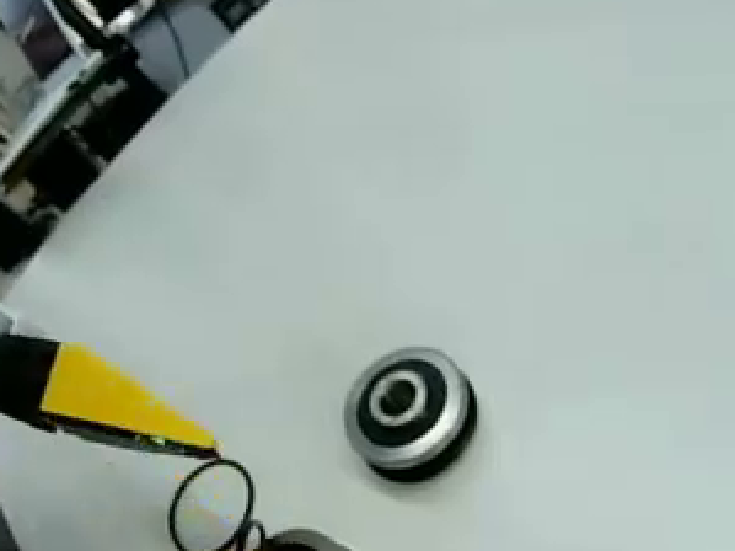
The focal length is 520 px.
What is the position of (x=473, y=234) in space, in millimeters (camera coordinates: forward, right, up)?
(223, 47, 18)

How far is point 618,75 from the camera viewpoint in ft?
0.80

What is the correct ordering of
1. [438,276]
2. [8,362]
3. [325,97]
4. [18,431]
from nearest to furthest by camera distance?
[8,362]
[438,276]
[18,431]
[325,97]

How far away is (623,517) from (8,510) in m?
0.33

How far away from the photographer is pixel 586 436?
145mm

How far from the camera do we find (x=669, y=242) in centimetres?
17.2

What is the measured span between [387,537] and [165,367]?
16.4 centimetres

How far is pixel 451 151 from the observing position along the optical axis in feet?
0.88

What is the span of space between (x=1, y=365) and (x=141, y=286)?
233mm

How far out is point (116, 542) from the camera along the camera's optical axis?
193 mm

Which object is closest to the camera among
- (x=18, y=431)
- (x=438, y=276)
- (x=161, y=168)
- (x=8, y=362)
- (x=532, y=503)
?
(x=8, y=362)

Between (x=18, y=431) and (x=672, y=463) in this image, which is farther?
(x=18, y=431)

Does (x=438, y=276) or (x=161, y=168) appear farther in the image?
(x=161, y=168)

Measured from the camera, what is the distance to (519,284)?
7.67 inches

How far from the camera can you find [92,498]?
0.22m

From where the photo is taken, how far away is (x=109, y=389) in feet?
0.38

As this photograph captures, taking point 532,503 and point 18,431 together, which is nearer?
point 532,503

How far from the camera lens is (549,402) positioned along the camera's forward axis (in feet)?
0.52

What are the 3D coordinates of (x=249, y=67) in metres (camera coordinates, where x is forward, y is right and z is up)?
(0.557, -0.127, 0.242)

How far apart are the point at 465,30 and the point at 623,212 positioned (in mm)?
228

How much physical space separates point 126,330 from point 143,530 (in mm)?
152

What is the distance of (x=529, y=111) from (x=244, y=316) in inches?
7.31

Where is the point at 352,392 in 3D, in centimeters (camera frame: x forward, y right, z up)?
(17.4, -0.4, -4.0)
